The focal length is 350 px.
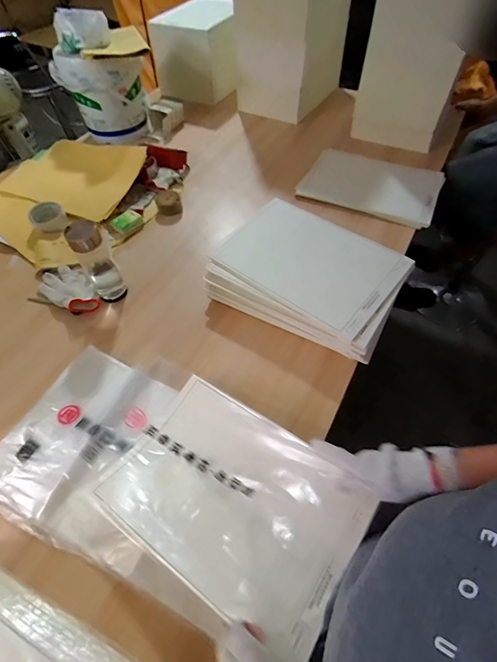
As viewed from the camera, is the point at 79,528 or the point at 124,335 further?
the point at 124,335

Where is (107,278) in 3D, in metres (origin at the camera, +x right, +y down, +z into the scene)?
(-0.312, -0.116, 0.765)

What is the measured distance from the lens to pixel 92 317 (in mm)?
781

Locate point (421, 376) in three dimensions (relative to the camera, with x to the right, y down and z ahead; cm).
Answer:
(68.4, 18.1, 137.2)

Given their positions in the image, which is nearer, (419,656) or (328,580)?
(419,656)

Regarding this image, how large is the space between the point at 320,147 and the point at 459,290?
36.51 inches

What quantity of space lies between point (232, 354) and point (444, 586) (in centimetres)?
53.1

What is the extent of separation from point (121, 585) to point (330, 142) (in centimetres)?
127.9

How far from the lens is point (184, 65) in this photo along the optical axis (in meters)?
1.263

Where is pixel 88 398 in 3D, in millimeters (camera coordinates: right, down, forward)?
(-311, 131, 673)

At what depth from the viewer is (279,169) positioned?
4.512ft

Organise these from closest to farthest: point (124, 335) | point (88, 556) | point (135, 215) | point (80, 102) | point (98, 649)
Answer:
point (98, 649) → point (88, 556) → point (124, 335) → point (135, 215) → point (80, 102)

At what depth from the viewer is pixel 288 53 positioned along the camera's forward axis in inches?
41.15

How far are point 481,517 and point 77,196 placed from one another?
3.606 feet

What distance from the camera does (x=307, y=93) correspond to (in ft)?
3.616

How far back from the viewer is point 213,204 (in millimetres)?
998

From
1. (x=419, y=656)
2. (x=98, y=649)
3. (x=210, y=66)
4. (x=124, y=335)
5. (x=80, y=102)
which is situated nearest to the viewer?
(x=419, y=656)

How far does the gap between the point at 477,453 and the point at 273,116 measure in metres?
1.238

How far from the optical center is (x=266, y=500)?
503 mm

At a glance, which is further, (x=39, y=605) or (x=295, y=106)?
(x=295, y=106)

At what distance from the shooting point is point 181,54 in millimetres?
1243

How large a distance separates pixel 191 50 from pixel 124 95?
1.063 feet

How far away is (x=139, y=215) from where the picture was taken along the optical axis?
948 mm
